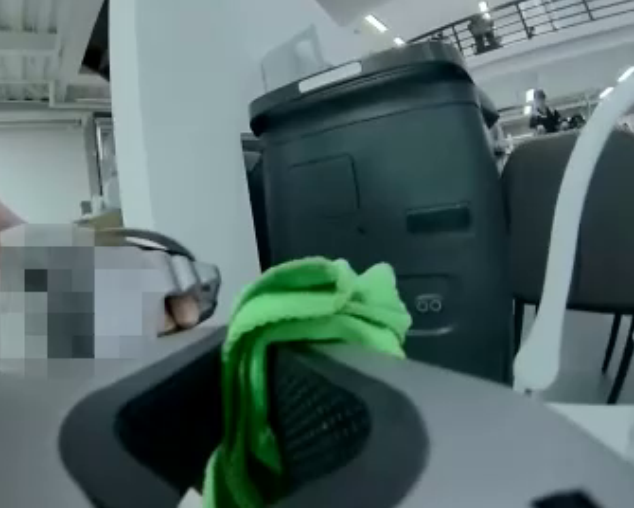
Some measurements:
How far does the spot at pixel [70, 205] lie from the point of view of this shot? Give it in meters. 2.347 m
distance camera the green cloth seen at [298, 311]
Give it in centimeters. 9.3 cm
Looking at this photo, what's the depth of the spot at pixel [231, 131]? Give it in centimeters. 57.9 cm
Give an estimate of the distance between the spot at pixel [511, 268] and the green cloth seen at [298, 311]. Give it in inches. 25.9 in
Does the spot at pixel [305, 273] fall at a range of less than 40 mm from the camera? No
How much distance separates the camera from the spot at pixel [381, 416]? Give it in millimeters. 62 mm
